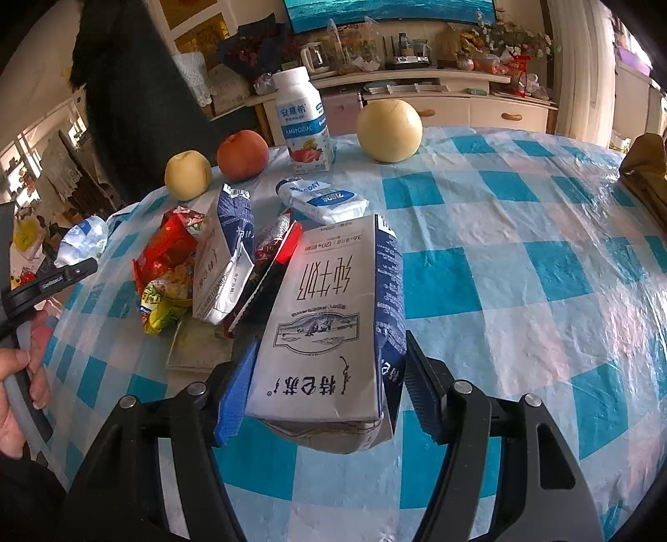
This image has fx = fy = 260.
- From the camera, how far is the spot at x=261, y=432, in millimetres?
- about 124 mm
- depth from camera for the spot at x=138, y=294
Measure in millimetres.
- about 234 mm
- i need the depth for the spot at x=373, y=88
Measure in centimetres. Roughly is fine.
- about 105 cm
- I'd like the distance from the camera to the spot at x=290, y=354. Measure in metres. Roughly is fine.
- about 0.10 m
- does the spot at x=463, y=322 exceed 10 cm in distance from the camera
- yes
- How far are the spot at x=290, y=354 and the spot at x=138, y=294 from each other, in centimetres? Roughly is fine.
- about 25 cm
